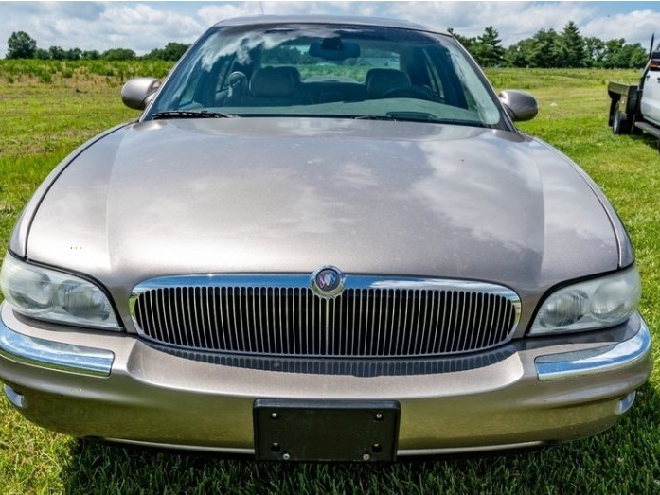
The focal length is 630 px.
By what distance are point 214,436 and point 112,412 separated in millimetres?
281

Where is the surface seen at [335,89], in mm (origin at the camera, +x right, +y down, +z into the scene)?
(27, -742, 2950)

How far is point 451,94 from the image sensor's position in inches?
120

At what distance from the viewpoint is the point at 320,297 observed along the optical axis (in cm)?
163

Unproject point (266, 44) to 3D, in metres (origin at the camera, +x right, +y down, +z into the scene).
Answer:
(-0.33, -1.05, 3.26)

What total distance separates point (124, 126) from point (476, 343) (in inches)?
72.0

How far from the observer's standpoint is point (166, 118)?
2.69 m

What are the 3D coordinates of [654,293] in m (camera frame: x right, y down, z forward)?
(1.94, 0.28, 3.72)

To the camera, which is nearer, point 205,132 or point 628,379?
point 628,379

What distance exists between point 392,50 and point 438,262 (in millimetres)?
1921

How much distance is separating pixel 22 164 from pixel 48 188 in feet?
18.5

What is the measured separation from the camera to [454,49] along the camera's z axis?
10.8 ft

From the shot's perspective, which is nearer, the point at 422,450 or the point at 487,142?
the point at 422,450

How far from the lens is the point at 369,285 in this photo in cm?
164

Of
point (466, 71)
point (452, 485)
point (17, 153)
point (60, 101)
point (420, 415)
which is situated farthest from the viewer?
point (60, 101)

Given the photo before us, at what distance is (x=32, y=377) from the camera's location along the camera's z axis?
172 cm

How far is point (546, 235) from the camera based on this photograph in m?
1.81

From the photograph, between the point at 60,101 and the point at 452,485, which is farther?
the point at 60,101

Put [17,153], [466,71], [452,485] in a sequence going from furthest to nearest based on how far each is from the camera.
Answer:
[17,153] → [466,71] → [452,485]

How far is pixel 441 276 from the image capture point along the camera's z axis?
1658 millimetres

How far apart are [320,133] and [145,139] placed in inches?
26.3

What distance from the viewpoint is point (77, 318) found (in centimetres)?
173

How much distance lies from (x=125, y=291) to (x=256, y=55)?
1896 mm
